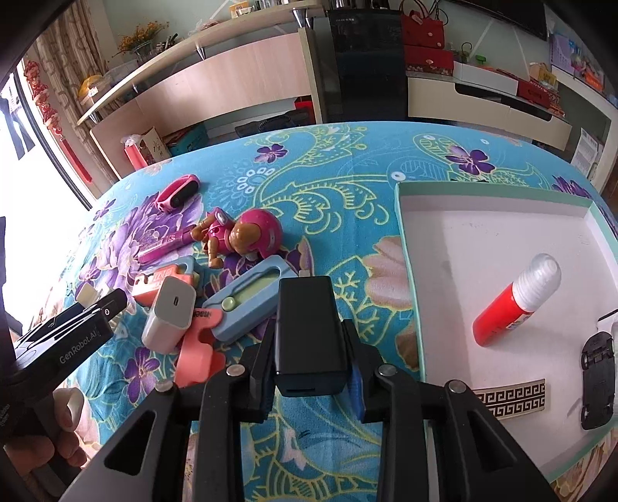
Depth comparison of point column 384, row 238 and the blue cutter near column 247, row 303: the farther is point column 384, row 238.
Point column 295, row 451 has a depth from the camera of one hundred five millimetres.
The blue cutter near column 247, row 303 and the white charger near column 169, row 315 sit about fifty-four millimetres from each other.
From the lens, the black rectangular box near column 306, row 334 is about ninety-five millimetres away.
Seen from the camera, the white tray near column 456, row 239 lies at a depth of one hundred sixty-two millimetres.
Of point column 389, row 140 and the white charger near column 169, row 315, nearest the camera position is the white charger near column 169, row 315.
